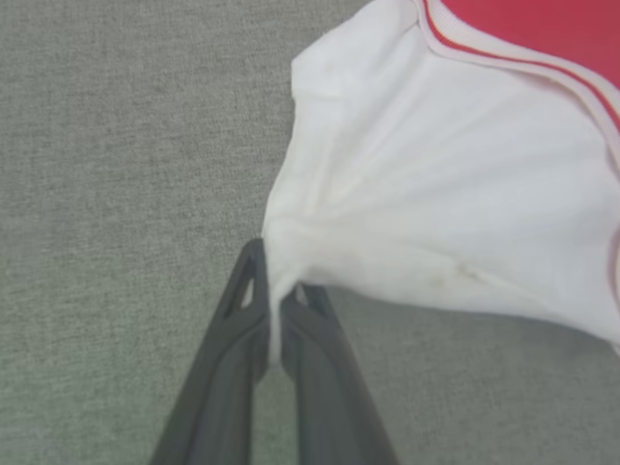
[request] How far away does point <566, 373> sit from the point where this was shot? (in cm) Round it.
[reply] 14 centimeters.
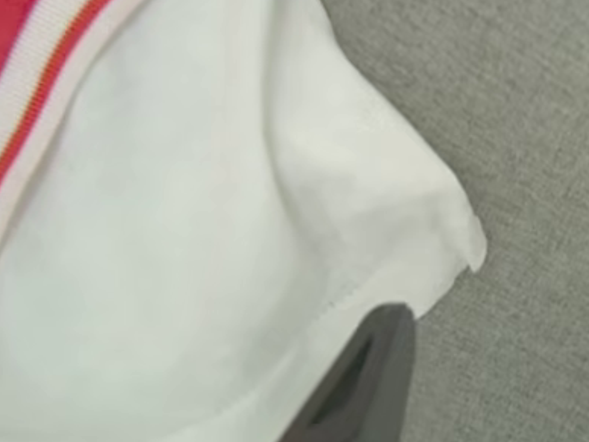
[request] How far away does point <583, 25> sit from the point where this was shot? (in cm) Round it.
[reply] 20 centimeters.
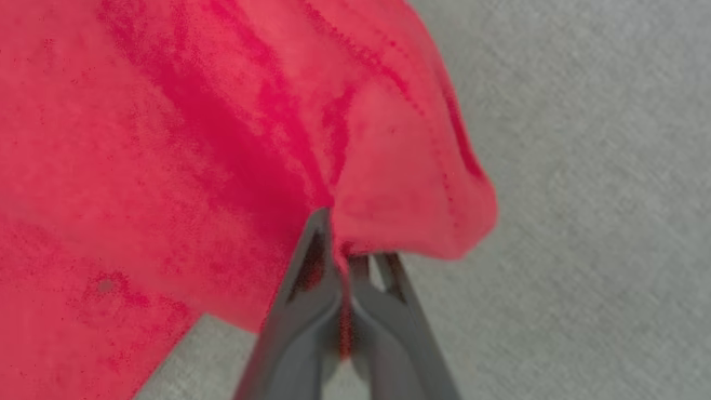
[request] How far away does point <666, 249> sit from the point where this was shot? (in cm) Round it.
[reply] 20 centimeters.
